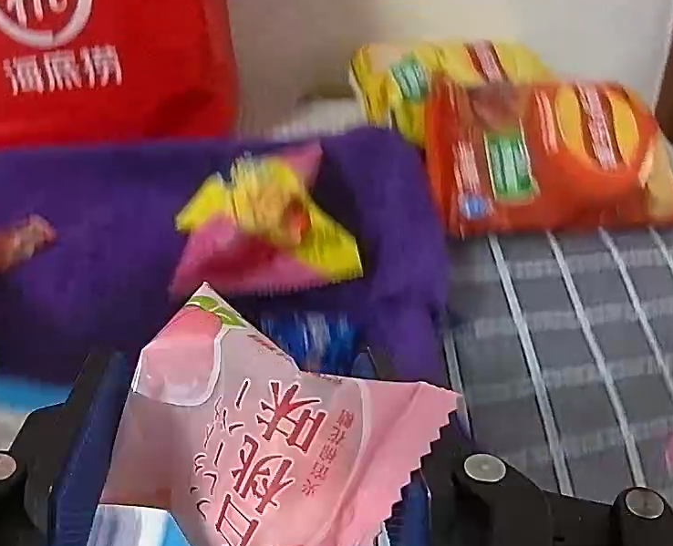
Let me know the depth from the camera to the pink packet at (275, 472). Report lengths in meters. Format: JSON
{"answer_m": 0.093}
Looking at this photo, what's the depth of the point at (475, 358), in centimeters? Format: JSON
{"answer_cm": 30.0}
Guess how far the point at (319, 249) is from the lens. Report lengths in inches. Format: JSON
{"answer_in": 12.5}
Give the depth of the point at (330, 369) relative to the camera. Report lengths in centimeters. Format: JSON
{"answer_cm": 28.0}
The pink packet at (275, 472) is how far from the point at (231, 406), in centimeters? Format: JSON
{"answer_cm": 1.5}
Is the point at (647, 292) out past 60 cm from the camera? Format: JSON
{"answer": false}
